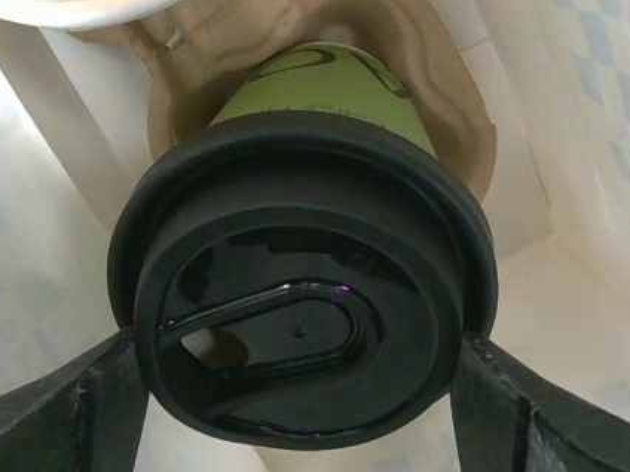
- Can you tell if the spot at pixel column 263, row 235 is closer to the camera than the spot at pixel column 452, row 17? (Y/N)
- Y
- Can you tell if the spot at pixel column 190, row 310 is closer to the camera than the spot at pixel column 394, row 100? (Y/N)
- Y
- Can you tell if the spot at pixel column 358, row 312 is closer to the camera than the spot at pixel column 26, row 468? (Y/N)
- N
